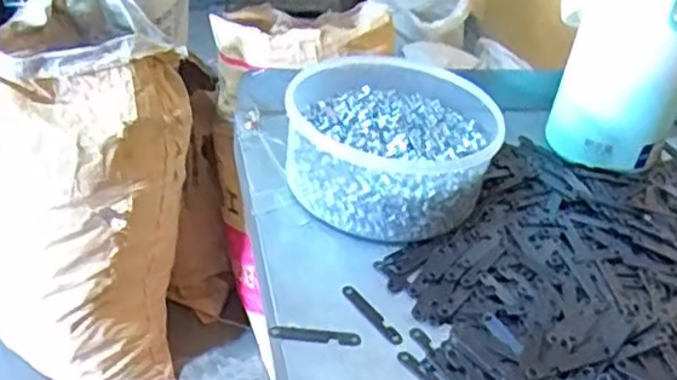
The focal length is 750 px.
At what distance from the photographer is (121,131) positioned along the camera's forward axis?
1.173 metres

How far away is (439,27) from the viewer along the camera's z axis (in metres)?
2.276

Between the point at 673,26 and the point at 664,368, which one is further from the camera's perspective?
the point at 673,26

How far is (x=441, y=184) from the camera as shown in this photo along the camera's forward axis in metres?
0.492

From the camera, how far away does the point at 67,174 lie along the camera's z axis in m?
1.197

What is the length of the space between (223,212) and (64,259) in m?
0.419

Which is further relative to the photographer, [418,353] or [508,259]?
[508,259]

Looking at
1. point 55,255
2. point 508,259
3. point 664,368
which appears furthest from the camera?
point 55,255

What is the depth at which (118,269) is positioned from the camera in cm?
127.9

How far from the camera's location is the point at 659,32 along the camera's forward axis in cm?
53.9

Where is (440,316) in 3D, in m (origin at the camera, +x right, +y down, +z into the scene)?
(0.061, 0.076, 0.450)

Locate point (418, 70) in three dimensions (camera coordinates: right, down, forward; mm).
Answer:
(63, -94, 593)

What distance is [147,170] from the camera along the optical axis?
125.2 cm

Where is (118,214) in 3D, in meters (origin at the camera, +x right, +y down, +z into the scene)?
(-0.362, 0.041, 1.221)

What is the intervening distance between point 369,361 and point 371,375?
0.037ft

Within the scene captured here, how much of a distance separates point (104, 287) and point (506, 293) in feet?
3.119

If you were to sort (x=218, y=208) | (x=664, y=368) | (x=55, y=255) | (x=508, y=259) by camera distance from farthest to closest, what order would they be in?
(x=218, y=208) > (x=55, y=255) > (x=508, y=259) > (x=664, y=368)

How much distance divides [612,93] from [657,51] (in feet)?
0.150

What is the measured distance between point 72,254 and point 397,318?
2.990 ft

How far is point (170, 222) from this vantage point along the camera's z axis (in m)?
1.369

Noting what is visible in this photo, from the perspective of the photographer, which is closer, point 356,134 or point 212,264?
point 356,134

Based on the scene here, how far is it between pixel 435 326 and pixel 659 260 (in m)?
0.166

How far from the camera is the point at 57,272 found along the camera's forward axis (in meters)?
1.238
